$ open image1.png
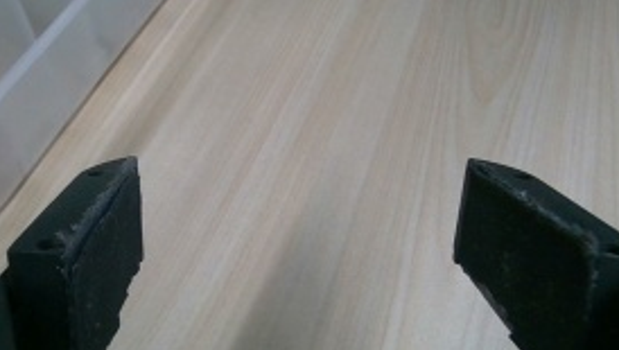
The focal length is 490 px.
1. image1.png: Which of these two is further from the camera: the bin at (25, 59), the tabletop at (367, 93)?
tabletop
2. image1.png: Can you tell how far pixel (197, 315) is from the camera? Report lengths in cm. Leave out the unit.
15.5
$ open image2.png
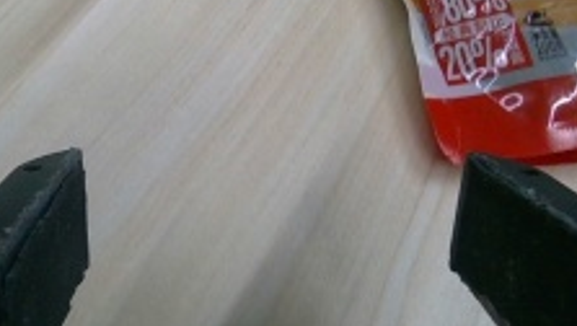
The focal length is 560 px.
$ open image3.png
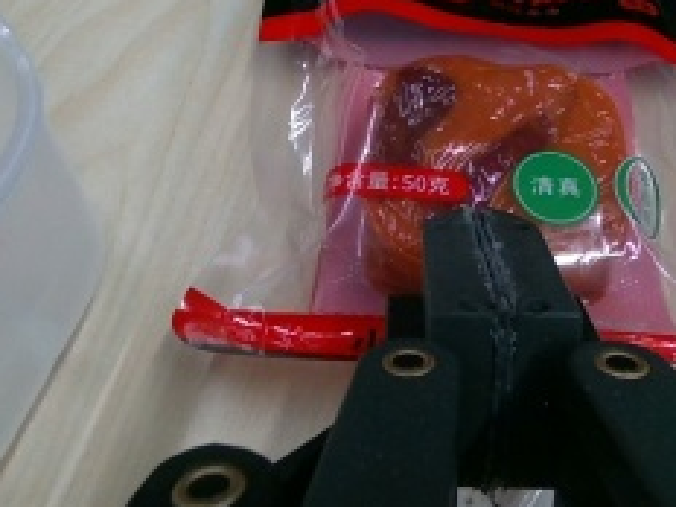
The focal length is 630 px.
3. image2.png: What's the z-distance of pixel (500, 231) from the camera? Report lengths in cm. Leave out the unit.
8.9
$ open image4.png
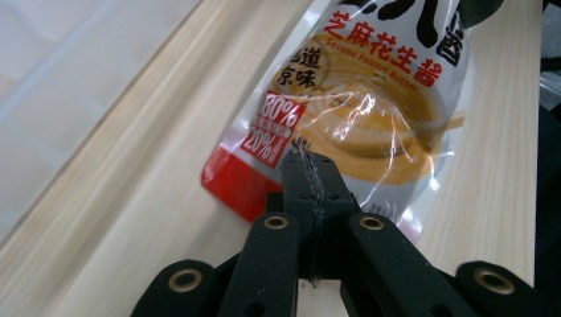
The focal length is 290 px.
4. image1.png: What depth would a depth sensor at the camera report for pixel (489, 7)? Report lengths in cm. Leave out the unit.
25.6
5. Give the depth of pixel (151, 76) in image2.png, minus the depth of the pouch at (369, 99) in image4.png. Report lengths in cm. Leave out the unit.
5.1
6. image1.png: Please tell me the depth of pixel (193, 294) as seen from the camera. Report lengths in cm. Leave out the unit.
15.8
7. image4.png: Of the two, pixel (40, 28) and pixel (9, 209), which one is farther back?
pixel (40, 28)
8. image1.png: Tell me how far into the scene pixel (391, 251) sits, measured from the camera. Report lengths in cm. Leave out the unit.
17.8
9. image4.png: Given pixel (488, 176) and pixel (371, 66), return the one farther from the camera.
pixel (488, 176)
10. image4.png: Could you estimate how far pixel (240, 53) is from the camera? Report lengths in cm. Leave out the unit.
16.3
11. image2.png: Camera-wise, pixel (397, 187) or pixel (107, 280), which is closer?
pixel (107, 280)
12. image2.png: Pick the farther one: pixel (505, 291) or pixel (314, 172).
pixel (314, 172)
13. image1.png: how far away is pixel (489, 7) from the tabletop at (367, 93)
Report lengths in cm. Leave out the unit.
9.3
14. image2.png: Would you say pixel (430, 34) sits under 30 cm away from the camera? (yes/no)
Yes
